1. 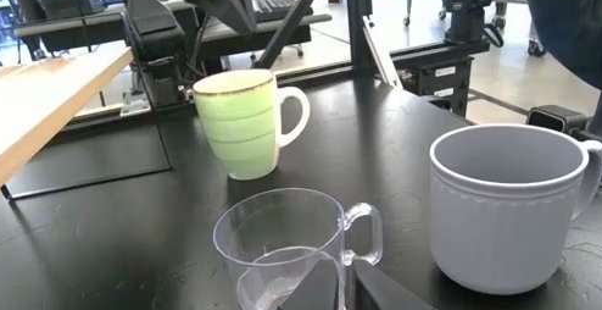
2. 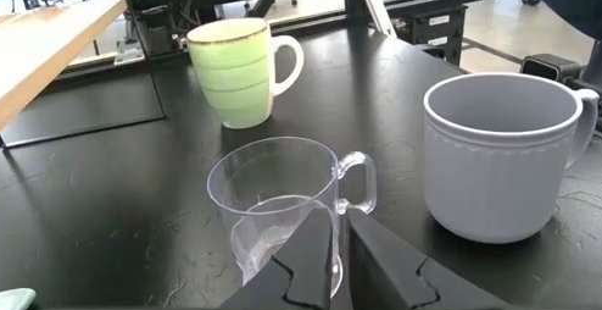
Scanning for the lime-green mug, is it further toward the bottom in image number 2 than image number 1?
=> no
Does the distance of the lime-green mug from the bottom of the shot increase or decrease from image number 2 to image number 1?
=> decrease
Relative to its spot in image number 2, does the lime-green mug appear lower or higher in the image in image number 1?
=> lower
